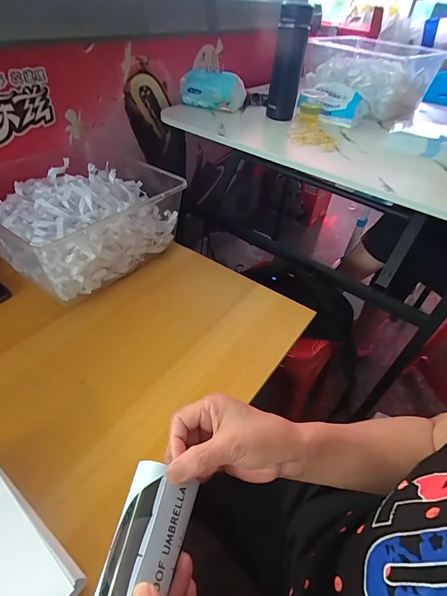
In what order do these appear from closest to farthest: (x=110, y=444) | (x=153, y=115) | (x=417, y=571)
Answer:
(x=417, y=571) → (x=110, y=444) → (x=153, y=115)

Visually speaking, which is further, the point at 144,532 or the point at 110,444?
the point at 110,444

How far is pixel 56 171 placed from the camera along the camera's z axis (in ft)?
1.97

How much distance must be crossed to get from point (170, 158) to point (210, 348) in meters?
0.63

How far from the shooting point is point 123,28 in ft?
3.06

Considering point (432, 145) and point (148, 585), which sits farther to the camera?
point (432, 145)

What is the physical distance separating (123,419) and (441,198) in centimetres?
63.1

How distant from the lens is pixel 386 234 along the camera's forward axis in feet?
3.39

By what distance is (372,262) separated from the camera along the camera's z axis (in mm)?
959

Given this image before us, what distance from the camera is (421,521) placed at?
0.698 ft

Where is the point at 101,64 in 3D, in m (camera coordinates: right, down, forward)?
(-0.237, -0.454, 0.637)

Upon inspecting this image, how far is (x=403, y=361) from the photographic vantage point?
0.78 m

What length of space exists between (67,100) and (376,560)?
2.601 feet

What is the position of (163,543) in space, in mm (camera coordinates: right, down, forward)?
(-43, 174, 233)

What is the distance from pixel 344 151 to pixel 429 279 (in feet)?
1.11

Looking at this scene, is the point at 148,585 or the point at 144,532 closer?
the point at 148,585

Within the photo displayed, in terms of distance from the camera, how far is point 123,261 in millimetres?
579

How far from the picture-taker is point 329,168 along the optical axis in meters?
0.73

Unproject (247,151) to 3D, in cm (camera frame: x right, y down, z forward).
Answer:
(5.1, -30.7, 68.7)

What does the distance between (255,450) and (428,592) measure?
13.2 centimetres

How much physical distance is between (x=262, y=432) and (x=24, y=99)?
2.183 ft

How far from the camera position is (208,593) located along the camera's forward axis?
42.1 centimetres

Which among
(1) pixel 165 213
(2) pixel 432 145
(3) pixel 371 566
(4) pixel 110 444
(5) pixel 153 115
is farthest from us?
(5) pixel 153 115
